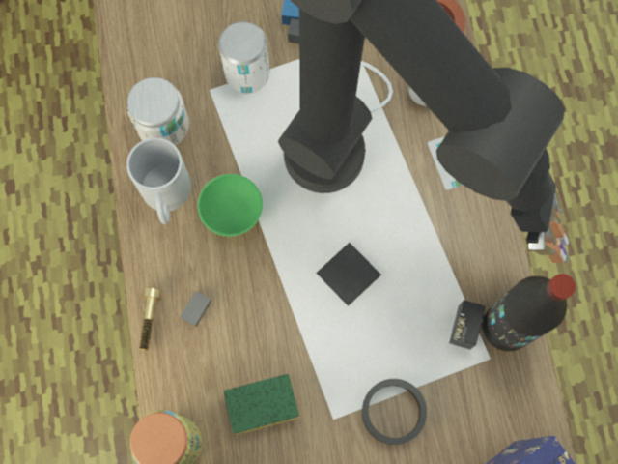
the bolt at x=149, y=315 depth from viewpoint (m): 1.29
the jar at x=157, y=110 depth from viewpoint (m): 1.30
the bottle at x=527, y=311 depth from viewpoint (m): 1.10
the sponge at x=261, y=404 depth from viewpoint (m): 1.23
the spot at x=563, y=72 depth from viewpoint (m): 2.35
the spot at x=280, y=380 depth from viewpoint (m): 1.24
